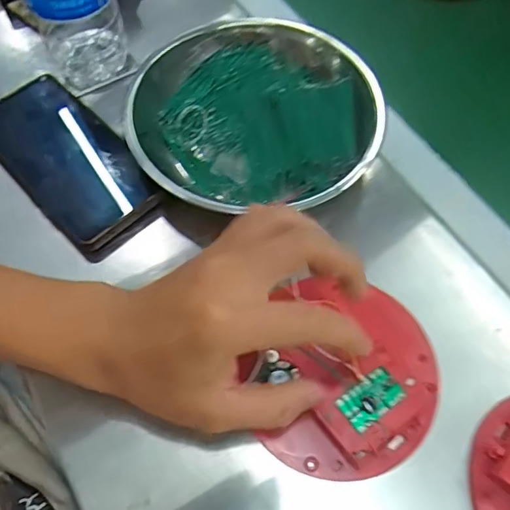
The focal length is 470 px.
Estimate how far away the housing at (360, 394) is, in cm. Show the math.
Edge pixels: (329, 278), (329, 480)
Actual span ≈ 12.1 cm
Apparent span = 480 - 278 = 202 px
Distance = focal length * actual span / apparent span = 470 * 12.1 / 202 = 28.2 cm
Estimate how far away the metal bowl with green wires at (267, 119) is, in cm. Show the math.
Edge pixels: (123, 116), (385, 116)
Actual span ≈ 20.7 cm
Apparent span = 385 - 123 = 262 px
Distance = focal length * actual span / apparent span = 470 * 20.7 / 262 = 37.1 cm
